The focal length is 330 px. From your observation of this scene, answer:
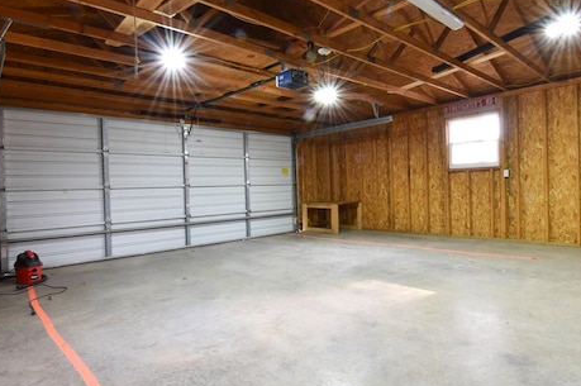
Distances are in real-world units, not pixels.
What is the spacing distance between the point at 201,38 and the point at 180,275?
3.42 metres

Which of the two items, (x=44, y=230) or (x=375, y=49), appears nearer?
(x=375, y=49)

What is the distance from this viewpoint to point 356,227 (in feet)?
32.0

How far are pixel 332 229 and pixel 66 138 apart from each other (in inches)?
249

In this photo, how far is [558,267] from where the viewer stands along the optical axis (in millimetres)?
4378

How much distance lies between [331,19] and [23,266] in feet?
17.9

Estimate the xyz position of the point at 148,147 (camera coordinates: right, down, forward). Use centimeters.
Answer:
(-306, -100, 769)

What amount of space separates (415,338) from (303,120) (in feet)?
25.4

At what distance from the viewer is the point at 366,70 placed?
5.91m

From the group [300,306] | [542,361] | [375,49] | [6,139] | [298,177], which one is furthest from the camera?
[298,177]

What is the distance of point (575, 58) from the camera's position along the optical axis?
533 centimetres

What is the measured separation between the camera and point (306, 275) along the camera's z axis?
4.83 metres

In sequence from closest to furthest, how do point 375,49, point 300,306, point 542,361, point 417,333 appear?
point 542,361 → point 417,333 → point 300,306 → point 375,49

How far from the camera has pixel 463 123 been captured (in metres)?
7.40

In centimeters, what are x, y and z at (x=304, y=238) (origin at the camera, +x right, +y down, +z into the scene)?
(42, 119, 862)

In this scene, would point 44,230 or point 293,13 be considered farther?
point 44,230

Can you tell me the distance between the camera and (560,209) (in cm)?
593

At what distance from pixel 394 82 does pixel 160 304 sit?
17.7ft

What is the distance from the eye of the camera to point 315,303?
11.8 ft

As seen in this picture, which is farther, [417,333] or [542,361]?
[417,333]

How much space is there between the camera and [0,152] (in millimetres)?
6157

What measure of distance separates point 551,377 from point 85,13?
5.73 meters

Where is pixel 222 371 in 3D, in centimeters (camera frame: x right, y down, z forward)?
(-46, 124, 236)
